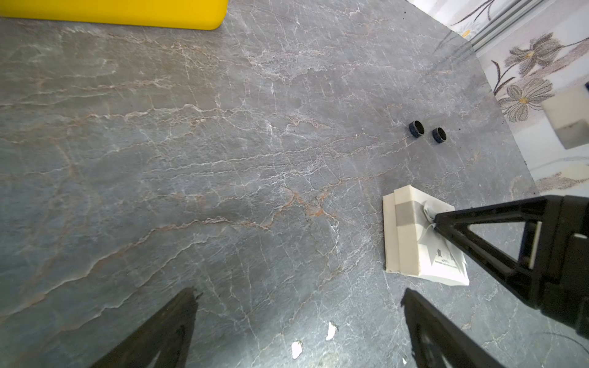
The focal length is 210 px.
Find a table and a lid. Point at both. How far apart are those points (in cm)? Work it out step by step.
Table: at (223, 159), depth ≈ 15.3 cm
Lid: at (410, 241), depth ≈ 17.8 cm
Gap across the image ≈ 16.5 cm
Depth gap = 17.8 - 15.3 = 2.5 cm
Total distance = sqrt(gap across the image^2 + depth gap^2) = sqrt(16.5^2 + 2.5^2) = 16.7 cm
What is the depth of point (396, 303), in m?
0.188
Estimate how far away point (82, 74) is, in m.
0.128
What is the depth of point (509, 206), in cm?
14.2
